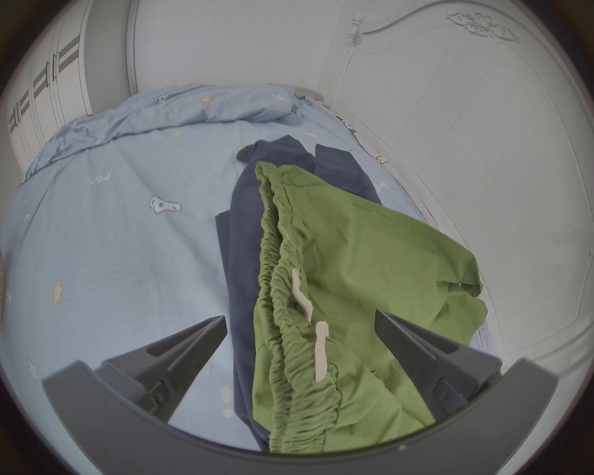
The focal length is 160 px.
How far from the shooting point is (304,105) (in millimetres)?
620

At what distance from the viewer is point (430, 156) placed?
31.0 cm

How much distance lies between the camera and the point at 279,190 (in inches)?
6.19

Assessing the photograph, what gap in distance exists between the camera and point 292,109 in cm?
42.5

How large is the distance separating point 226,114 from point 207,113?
0.06 metres

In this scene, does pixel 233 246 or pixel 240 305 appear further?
pixel 233 246

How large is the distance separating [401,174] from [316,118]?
373 mm

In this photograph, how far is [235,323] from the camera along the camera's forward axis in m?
0.13

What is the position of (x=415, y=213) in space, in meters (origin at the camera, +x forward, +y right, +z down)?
(0.322, 0.281, -0.057)

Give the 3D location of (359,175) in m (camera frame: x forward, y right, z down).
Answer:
(0.303, 0.131, -0.129)

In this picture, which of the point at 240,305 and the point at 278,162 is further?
the point at 278,162

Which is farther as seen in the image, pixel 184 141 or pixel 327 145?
pixel 327 145

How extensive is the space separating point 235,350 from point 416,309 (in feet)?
0.69

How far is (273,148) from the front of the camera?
0.26 meters

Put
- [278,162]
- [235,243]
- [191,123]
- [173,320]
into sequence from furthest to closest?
[191,123] > [278,162] > [235,243] > [173,320]

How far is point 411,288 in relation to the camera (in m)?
0.17

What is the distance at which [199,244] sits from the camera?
17.7 centimetres

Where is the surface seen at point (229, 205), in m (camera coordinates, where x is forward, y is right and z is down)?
(0.218, -0.095, -0.047)

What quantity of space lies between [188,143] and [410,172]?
0.58m

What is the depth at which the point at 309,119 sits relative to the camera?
502 millimetres

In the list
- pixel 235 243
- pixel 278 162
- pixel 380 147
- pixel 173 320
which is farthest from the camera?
pixel 380 147

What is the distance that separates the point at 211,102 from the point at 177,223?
410 millimetres

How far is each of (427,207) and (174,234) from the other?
0.53 meters
